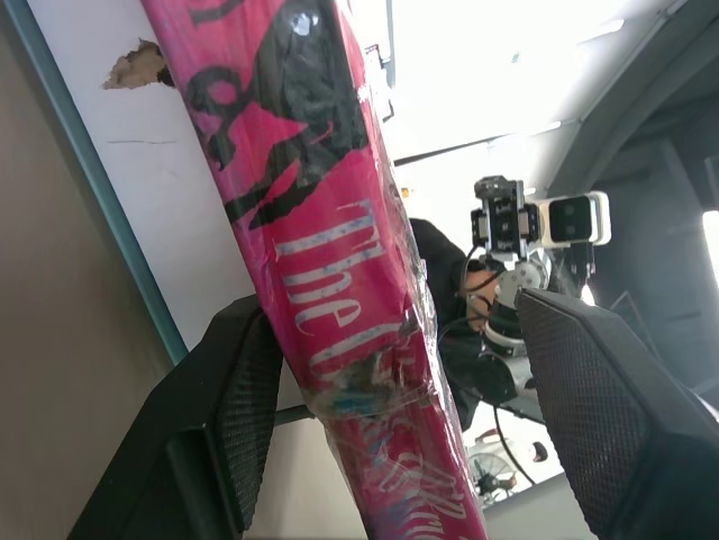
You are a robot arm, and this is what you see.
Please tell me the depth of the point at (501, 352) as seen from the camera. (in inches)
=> Approximately 18.5in
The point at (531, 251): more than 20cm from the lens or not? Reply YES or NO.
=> YES
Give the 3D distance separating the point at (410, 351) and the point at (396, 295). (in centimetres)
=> Approximately 1.1cm
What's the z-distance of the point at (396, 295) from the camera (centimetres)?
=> Approximately 7.4cm
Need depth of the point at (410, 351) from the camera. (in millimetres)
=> Approximately 77mm
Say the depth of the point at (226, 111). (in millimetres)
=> Approximately 64mm
